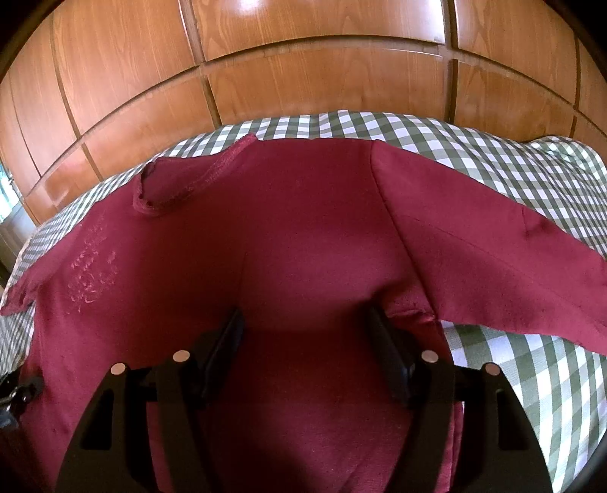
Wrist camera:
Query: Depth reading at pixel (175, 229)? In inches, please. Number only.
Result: 6.6
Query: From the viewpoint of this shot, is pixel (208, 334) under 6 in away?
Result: yes
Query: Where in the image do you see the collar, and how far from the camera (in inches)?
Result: (182, 182), 8.3 in
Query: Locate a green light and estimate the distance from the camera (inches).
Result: not in frame
